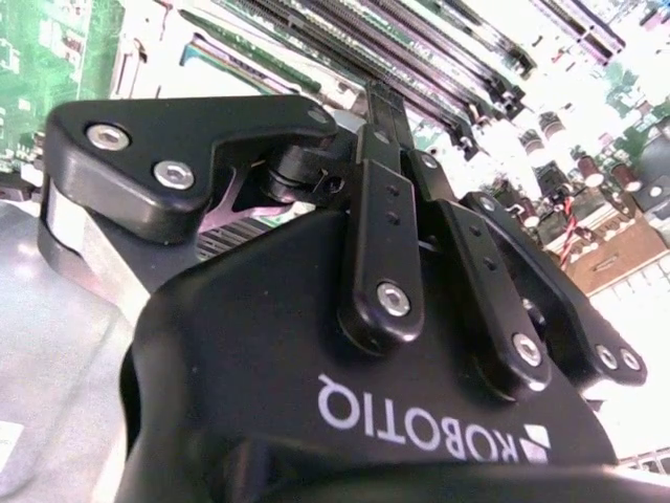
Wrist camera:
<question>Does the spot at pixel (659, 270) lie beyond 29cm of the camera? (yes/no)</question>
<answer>No.</answer>
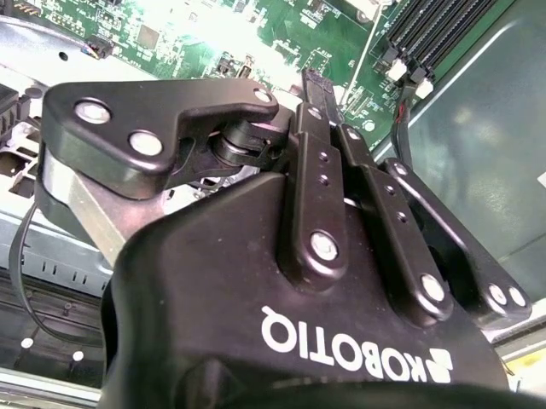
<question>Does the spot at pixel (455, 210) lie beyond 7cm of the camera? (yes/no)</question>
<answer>Yes.</answer>
